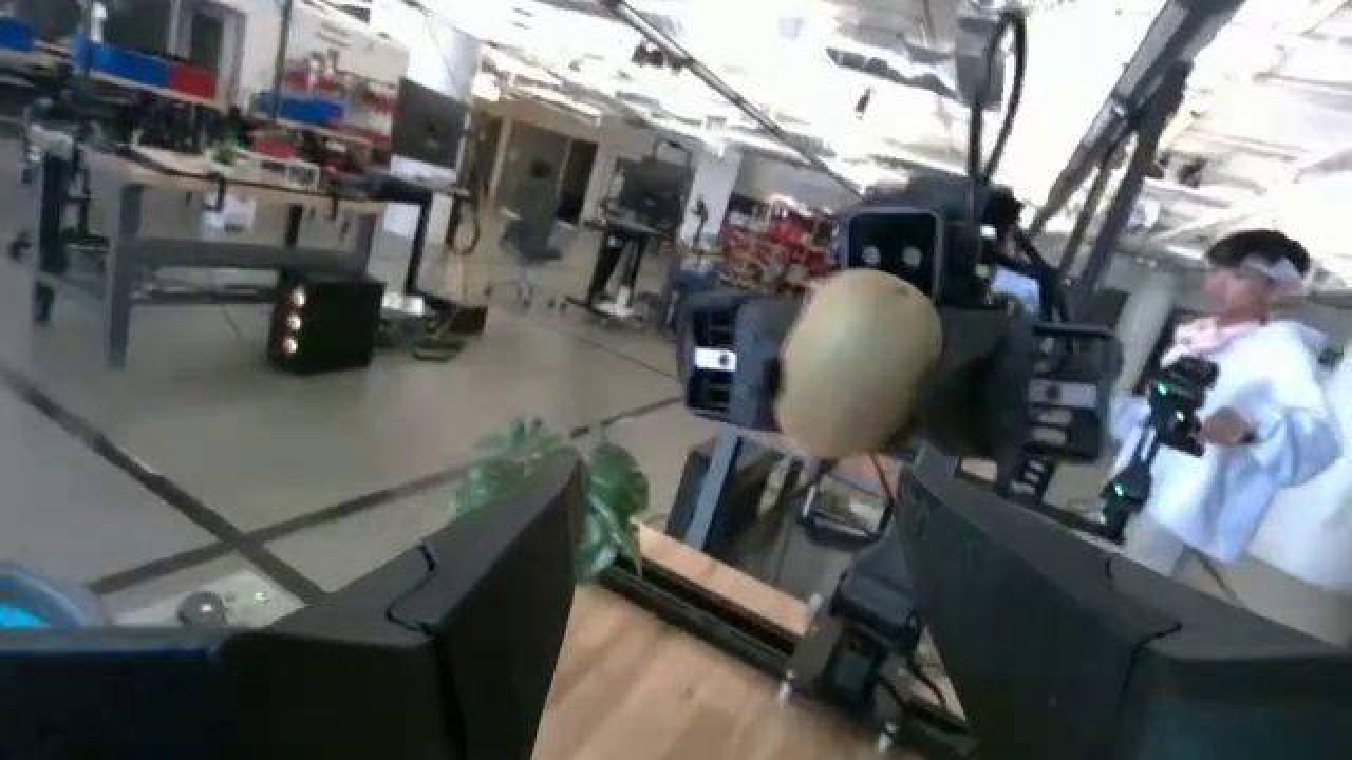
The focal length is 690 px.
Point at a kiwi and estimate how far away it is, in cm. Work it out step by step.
Location: (865, 362)
Edges: (808, 456), (895, 277)
Span in pixels = √((895 − 808)² + (456 − 277)²) = 199 px
Actual span ≈ 6.8 cm
Depth = focal length × actual span ÷ span in pixels = 690 × 6.8 ÷ 199 = 23.6 cm
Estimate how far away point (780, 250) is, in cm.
498.3
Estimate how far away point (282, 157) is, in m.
3.241
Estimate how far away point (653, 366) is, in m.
5.260
